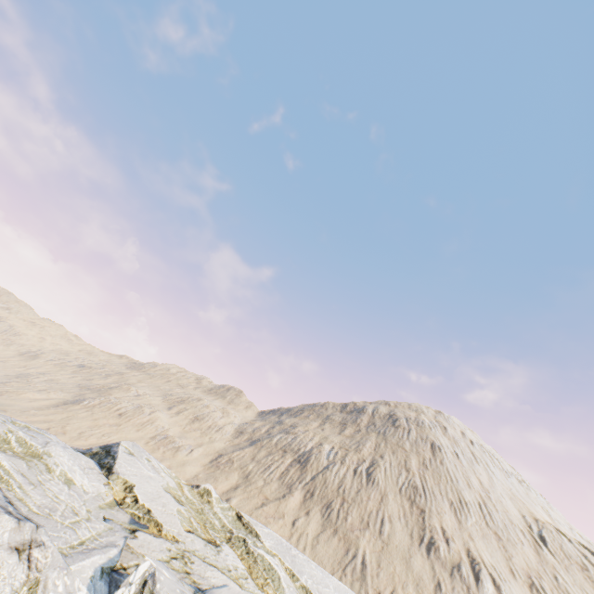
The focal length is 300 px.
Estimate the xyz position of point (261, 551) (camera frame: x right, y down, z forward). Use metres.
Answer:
(-1.85, 13.20, 15.38)

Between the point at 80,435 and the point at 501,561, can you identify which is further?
the point at 80,435

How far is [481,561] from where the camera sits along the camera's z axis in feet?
138

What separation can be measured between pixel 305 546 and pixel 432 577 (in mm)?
16937

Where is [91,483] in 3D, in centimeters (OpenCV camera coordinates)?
(-914, 828, 1321)

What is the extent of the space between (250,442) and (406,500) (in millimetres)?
37419

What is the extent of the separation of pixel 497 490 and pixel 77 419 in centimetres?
8929

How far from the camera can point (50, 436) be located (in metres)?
15.0

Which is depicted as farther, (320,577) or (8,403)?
(8,403)

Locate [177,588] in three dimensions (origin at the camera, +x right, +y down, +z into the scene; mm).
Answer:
(-3357, 8216, 8359)

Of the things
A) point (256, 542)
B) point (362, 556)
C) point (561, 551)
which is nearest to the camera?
point (256, 542)

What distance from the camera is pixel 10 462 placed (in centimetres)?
1145

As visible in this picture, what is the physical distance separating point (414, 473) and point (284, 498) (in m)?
27.5

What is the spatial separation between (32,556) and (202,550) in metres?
9.25

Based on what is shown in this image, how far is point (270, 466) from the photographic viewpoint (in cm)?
5997

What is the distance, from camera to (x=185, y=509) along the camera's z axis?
15.0m

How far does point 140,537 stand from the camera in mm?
11906

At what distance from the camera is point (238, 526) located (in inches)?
658

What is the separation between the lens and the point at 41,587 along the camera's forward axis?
5.97m

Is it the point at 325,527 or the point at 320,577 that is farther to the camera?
the point at 325,527

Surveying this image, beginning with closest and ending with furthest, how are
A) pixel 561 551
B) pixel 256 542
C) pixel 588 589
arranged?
1. pixel 256 542
2. pixel 588 589
3. pixel 561 551

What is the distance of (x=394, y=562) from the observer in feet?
133

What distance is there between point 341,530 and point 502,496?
40931mm
